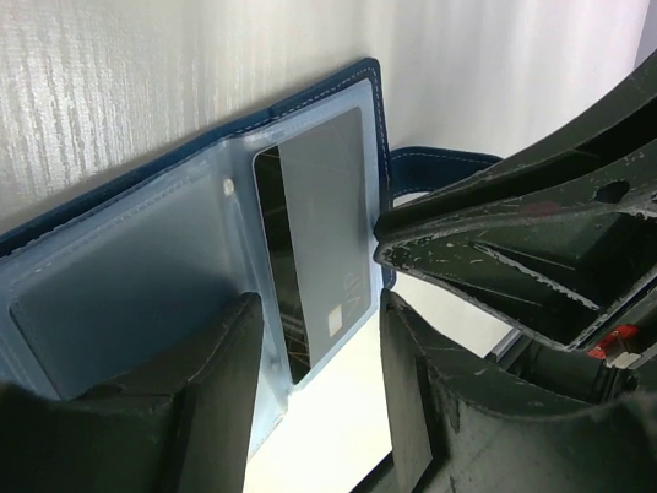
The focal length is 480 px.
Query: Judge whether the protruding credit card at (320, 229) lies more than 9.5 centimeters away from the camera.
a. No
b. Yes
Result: b
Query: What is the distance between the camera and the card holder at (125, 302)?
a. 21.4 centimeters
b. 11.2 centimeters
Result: b
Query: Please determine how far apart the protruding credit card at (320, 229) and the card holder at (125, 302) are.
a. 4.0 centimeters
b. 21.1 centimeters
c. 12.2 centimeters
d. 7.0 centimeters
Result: d
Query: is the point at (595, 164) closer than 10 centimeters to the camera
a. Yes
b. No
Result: b
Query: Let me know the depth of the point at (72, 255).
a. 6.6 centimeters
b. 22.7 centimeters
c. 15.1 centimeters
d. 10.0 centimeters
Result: d
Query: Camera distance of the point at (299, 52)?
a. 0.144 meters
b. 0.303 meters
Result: a
